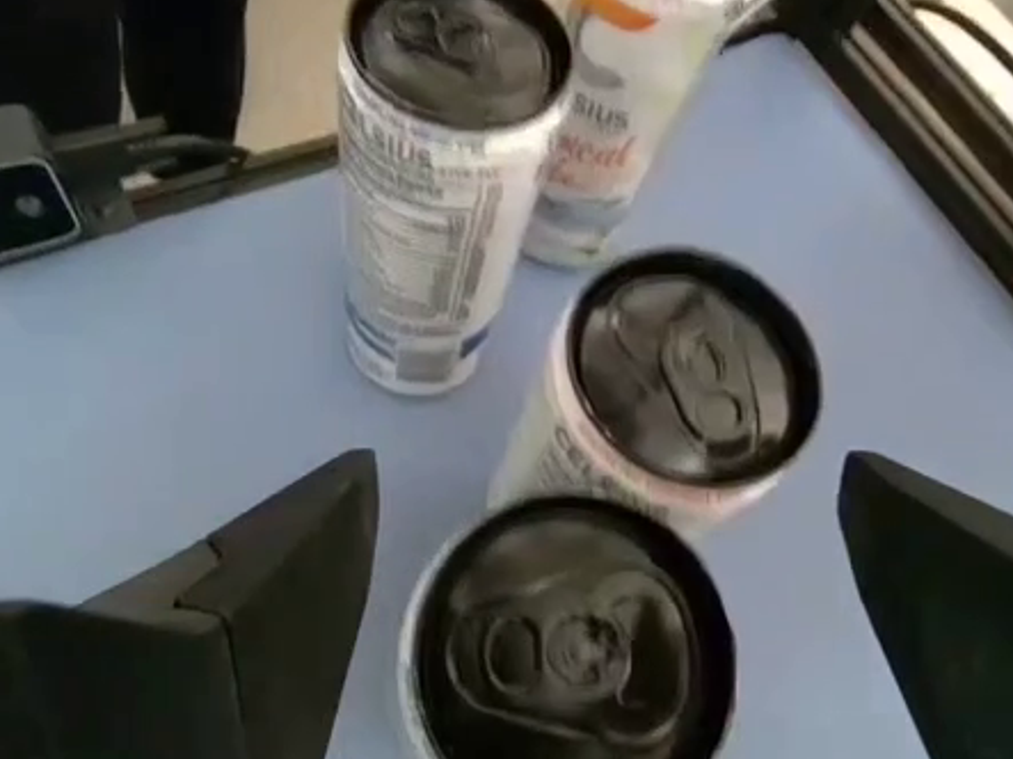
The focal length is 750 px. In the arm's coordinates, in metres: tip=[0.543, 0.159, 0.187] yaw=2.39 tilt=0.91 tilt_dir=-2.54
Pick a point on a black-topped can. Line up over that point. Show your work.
Black-topped can: pixel (668, 414)
Spot straight below the gripper: (565, 534)
Gap right in the image ≈ 0.021 m
Gap up in the image ≈ 0.025 m
Image right, in the arm's axes = (cos(yaw), sin(yaw)) = (cos(2.39), sin(2.39)) = (-0.731, 0.683)
Image up, in the arm's axes = (-sin(yaw), cos(yaw)) = (-0.683, -0.731)
Move = gap right · image right + gap up · image up = 0.021 · (-0.731, 0.683) + 0.025 · (-0.683, -0.731) = (-0.032, -0.004) m
Goal = tip + move = (0.543, 0.159) + (-0.032, -0.004) = (0.511, 0.155) m
Distance to move = √((-0.032)² + (-0.004)²) = 0.032 m
Lined up before the move (within 0.02 m)? 0.032 ≥ 0.02, so no
